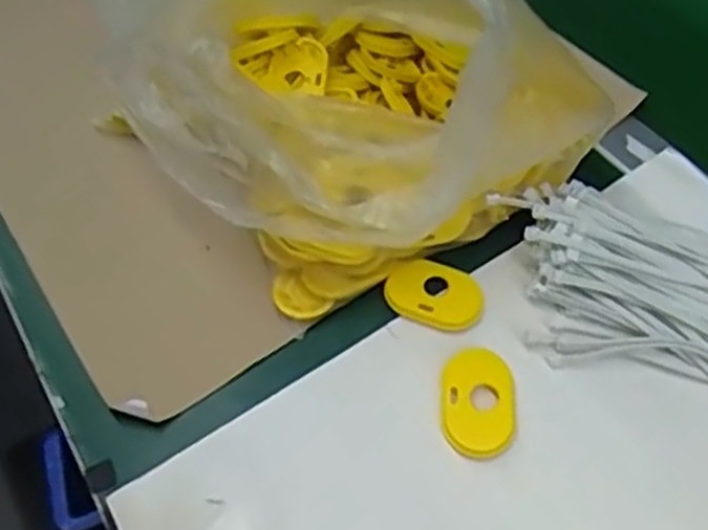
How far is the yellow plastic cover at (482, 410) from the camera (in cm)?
40.2
